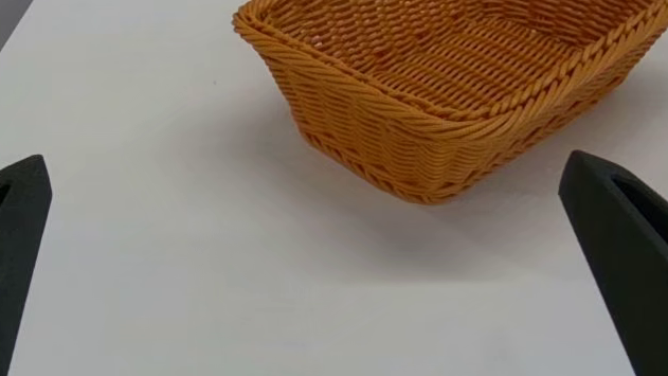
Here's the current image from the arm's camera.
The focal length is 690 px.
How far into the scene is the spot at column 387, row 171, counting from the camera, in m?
approx. 0.414 m
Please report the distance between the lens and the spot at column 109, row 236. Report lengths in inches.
approx. 15.5 in
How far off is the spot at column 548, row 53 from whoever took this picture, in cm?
approx. 54.6 cm
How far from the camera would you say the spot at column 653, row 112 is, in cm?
approx. 50.9 cm
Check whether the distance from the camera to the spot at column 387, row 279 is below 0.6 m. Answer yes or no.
yes
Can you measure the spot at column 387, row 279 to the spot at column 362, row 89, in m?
approx. 0.104 m
